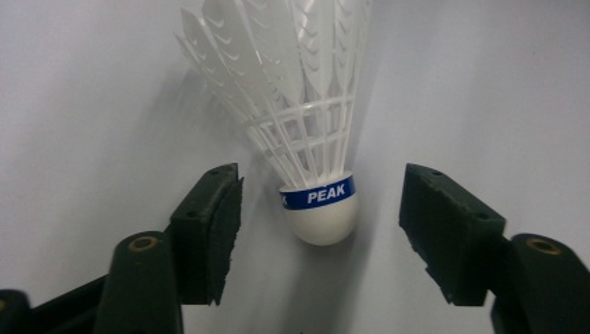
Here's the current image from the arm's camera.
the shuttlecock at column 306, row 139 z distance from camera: 88 mm.
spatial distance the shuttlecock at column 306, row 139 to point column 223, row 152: 44 mm.
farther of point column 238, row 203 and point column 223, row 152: Point column 223, row 152.
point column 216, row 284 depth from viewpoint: 69 mm.
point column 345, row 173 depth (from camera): 97 mm.
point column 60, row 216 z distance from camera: 106 mm.
